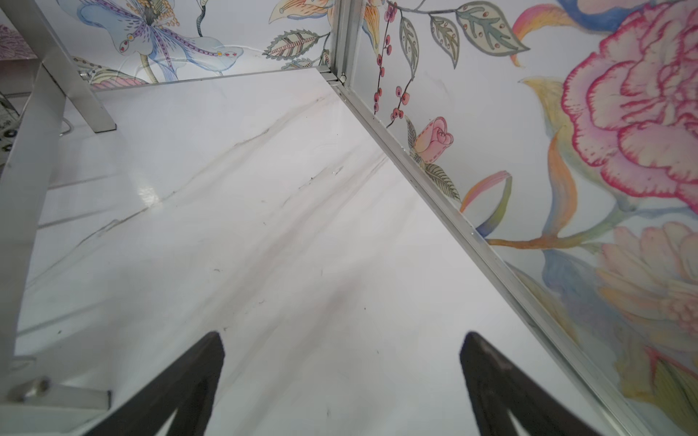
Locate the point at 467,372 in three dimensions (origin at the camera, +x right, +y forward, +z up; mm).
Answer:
(48, 92, -59)

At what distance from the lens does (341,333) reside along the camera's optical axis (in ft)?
0.607

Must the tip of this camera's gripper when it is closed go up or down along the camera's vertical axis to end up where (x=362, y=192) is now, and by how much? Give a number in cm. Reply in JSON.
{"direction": "up", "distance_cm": 6.5}

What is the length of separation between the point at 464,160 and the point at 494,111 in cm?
6.3

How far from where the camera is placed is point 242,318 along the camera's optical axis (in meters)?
0.182

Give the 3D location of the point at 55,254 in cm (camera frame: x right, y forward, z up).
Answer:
(-22.3, 19.1, -3.6)

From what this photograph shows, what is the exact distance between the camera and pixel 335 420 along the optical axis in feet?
0.508

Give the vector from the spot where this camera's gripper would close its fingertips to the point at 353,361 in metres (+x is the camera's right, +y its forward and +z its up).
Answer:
(0.011, 0.081, -0.054)

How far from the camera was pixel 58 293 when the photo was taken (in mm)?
176

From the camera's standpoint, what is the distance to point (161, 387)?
67 mm

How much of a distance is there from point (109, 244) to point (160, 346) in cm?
9.7

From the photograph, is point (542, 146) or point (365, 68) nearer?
point (542, 146)

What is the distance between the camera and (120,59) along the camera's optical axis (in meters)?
0.348

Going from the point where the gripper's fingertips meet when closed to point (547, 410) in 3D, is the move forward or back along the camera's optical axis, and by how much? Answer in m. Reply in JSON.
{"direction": "back", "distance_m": 0.036}

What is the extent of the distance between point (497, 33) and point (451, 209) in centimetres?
19.1

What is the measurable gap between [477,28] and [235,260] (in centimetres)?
32.0

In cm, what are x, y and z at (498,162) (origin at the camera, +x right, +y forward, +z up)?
(17.7, 27.1, 4.5)

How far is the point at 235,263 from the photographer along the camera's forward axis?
0.676ft

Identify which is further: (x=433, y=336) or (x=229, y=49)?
(x=229, y=49)

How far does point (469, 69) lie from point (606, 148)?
0.475 ft

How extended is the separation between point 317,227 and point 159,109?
0.846 ft

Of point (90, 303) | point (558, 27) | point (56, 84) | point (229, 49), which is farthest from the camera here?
point (229, 49)

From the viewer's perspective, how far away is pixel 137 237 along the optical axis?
208 millimetres

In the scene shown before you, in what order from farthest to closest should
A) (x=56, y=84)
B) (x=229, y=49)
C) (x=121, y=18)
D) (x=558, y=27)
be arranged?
(x=229, y=49)
(x=121, y=18)
(x=56, y=84)
(x=558, y=27)

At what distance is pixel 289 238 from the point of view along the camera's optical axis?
0.227 m

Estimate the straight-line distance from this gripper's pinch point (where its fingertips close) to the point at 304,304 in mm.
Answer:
105

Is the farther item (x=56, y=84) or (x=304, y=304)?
(x=56, y=84)
